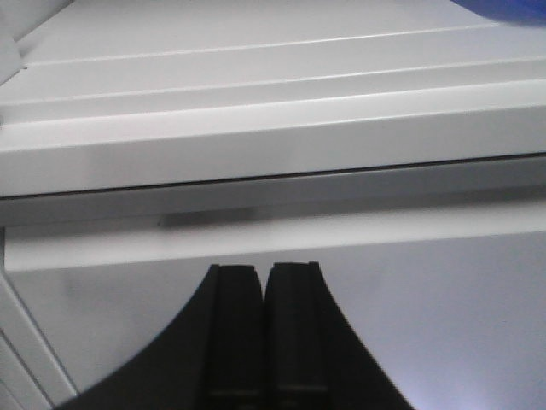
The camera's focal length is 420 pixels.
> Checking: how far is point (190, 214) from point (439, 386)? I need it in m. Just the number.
0.206
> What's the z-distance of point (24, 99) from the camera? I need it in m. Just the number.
0.198
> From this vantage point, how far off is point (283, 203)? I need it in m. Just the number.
0.196
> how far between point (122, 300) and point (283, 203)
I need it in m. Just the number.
0.107
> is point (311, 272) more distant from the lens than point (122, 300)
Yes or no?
No
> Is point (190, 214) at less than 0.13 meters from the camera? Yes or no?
No
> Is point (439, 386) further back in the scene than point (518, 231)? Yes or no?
Yes
